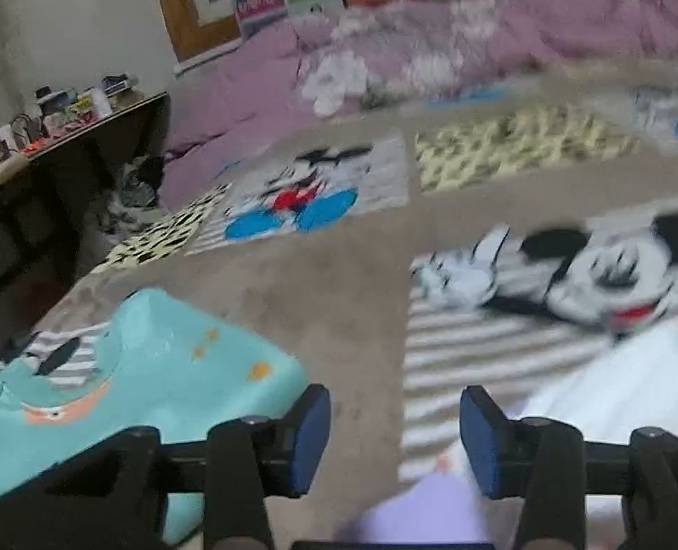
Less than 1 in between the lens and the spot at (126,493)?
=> no
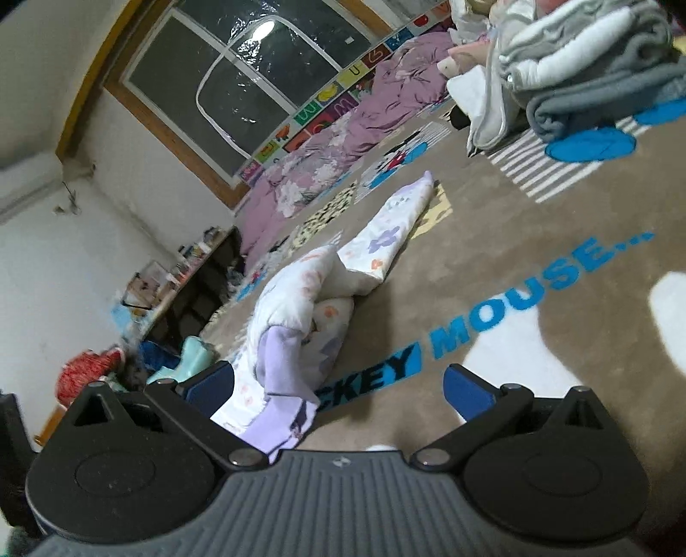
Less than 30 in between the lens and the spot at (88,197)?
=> no
